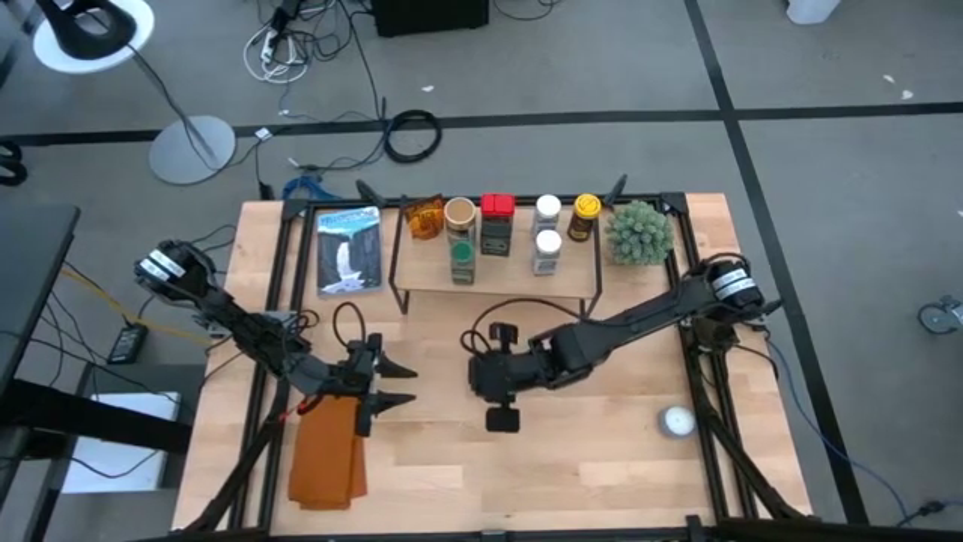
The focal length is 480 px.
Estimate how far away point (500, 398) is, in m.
0.811
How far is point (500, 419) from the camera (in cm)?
78.3
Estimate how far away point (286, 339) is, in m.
0.834
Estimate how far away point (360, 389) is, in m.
0.839
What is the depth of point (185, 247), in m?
0.709
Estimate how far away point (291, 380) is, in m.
0.767
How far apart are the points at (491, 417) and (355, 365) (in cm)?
24.3
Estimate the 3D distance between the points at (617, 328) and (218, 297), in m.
0.586
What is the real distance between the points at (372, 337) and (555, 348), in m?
0.380
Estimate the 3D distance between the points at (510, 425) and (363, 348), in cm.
28.4
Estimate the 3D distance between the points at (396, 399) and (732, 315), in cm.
56.1
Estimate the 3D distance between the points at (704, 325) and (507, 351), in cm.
38.3
